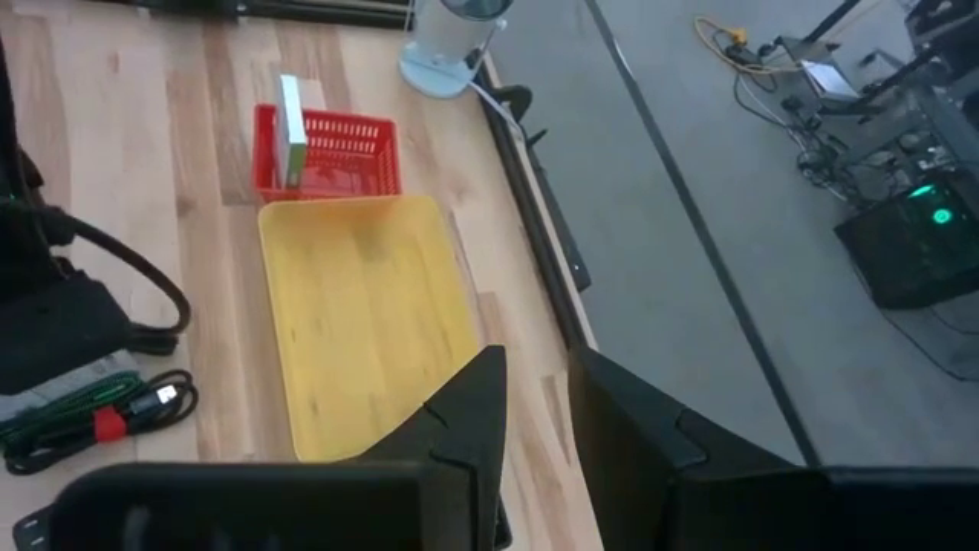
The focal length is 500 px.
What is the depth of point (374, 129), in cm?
59.2
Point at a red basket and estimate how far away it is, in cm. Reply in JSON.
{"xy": [352, 147], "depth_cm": 60.6}
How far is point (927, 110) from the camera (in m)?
2.246
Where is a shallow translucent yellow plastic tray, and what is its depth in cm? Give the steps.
Location: (375, 334)
Endpoints: (278, 335), (467, 305)
Size in the image = √((467 − 278)² + (335 − 305)²) = 191 px
Real size ≈ 20.4 cm
Distance = focal length × real size ÷ size in the image = 500 × 20.4 ÷ 191 = 53.4 cm
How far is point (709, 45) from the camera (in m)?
2.778
